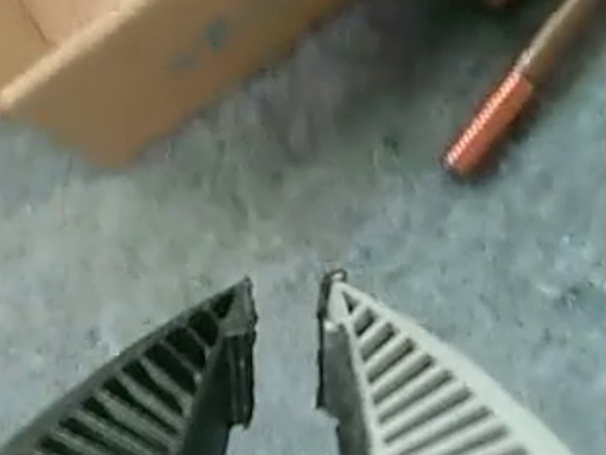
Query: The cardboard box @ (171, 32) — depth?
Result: 19.4 cm.
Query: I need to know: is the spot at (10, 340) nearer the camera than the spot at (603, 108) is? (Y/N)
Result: N
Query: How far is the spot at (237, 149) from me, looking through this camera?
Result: Roughly 22.5 cm from the viewpoint.
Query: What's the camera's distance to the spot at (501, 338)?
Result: Estimated at 19.7 cm.
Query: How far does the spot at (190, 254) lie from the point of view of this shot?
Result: Approximately 22.4 cm.
